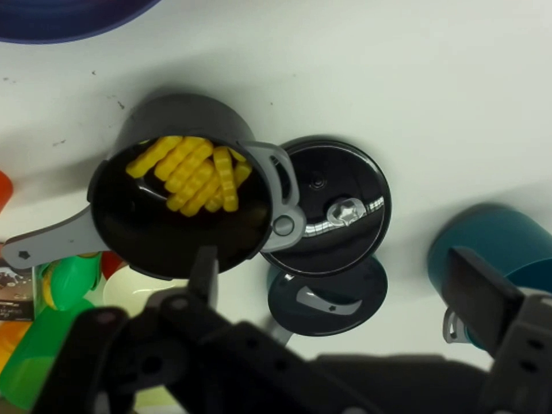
Query: How far off is the black lid at <332, 196> from whoever took this picture? Tell me briefly.
Result: Roughly 35.5cm.
Query: Depth estimate for the straight grey handle at <56, 238>, please. Tell me briefly.
Result: Somewhere near 27.0cm.
Query: Which is farther away in this picture, point <394, 361> or the black pot at <188, 115>? Tell me briefly.
Result: That would be the black pot at <188, 115>.
Query: Checking: how far is point <383, 226> from my camera right now? Tell me briefly.
Result: Maybe 36.9cm.
Query: Who's closer to the camera, point <140, 277> or point <287, 364>? Tell me briefly.
Result: Point <287, 364> sits closer.
